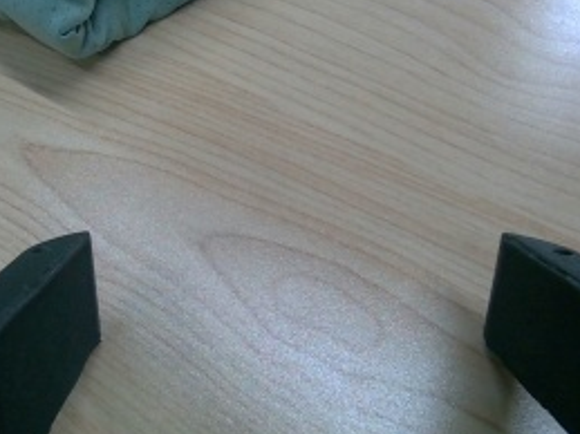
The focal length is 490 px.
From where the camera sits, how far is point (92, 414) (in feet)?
0.294

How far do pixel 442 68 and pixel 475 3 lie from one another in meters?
0.038

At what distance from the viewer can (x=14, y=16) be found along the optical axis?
0.423 ft

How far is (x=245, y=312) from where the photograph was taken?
0.341 feet

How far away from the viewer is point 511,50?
15.9 centimetres

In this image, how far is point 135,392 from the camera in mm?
92

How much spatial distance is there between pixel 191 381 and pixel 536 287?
0.210 feet

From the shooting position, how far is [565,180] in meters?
0.131

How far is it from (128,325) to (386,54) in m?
0.111

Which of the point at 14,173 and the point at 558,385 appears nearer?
the point at 558,385

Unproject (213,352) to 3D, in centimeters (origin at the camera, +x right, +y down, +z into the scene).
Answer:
(-1.6, 2.8, 9.8)

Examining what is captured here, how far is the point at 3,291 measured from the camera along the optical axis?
0.065 m

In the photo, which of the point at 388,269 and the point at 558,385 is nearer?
the point at 558,385

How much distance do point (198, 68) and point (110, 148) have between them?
0.039 meters

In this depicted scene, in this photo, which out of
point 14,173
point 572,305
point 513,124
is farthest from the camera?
point 513,124

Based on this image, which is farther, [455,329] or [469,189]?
[469,189]

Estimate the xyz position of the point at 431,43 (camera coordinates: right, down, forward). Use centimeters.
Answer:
(4.4, -5.5, 15.9)

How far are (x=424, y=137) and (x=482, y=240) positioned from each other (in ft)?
0.110

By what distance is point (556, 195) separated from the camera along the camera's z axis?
0.128 m

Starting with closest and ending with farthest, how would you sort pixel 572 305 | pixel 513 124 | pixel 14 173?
pixel 572 305 → pixel 14 173 → pixel 513 124

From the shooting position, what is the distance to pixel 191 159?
12.6cm

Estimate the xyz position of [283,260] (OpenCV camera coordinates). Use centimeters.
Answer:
(-0.2, 1.0, 11.2)

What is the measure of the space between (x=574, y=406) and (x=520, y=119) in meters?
0.092
